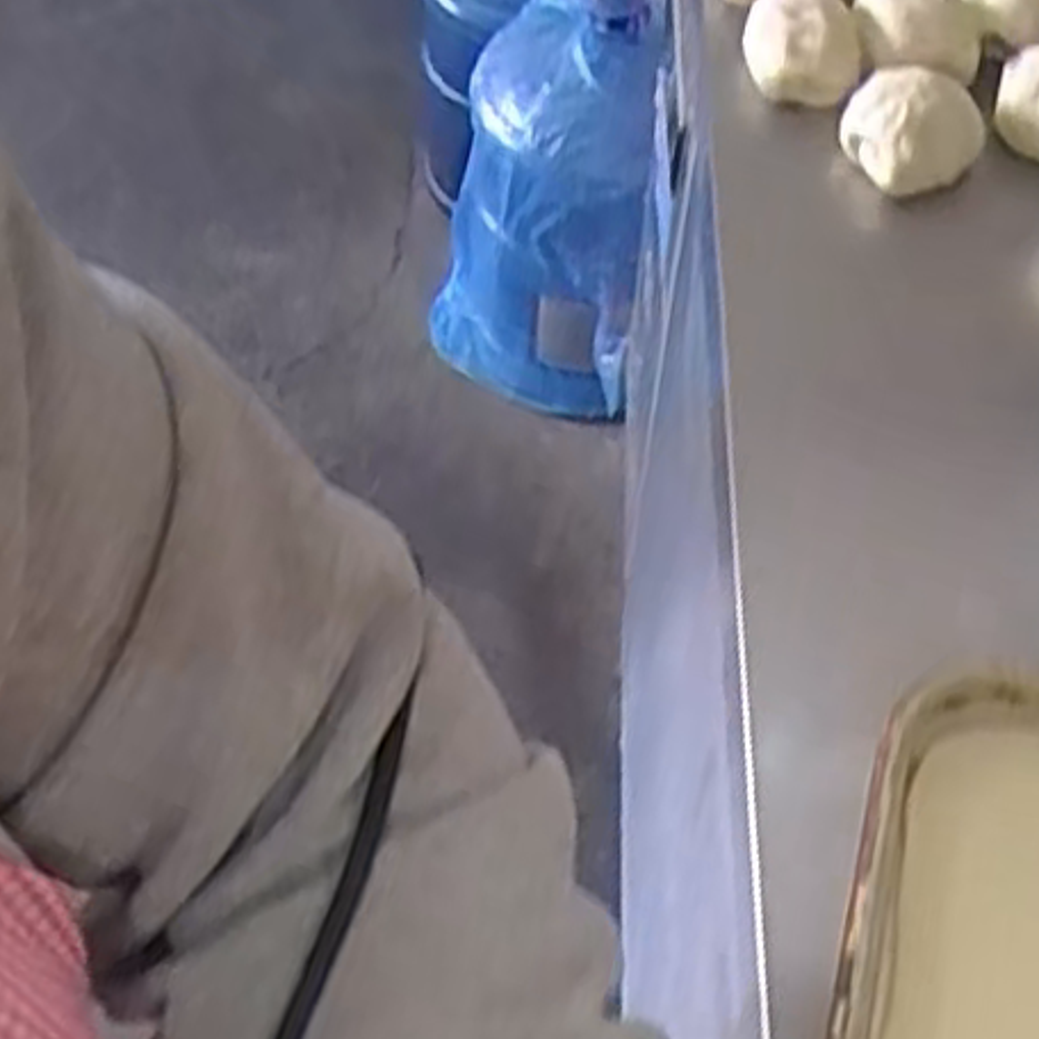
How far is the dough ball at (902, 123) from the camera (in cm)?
76.5
